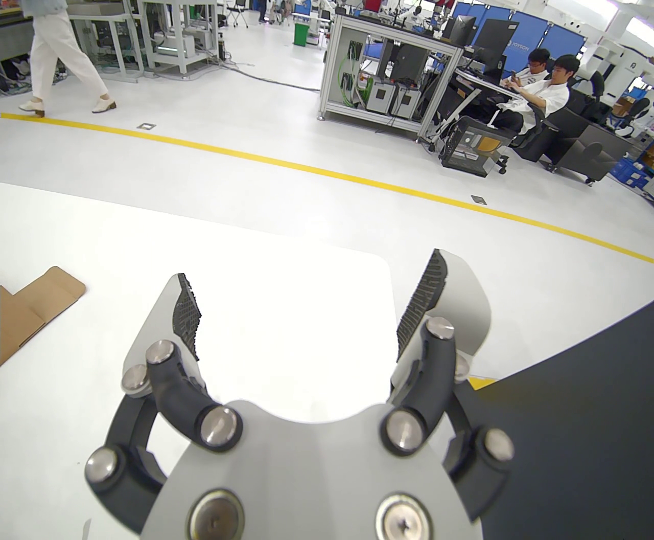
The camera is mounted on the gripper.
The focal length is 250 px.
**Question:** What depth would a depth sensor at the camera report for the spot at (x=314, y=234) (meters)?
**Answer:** 1.45m

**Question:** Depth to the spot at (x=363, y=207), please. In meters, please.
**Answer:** 1.70m

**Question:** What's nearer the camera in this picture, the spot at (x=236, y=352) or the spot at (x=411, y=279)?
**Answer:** the spot at (x=236, y=352)

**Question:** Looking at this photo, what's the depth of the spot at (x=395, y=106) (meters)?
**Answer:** 2.48m

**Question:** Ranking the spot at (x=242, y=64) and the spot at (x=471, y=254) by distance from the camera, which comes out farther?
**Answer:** the spot at (x=242, y=64)

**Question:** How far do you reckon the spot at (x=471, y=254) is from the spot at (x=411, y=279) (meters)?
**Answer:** 0.56m

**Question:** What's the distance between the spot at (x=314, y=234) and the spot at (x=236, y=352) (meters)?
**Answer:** 1.19m

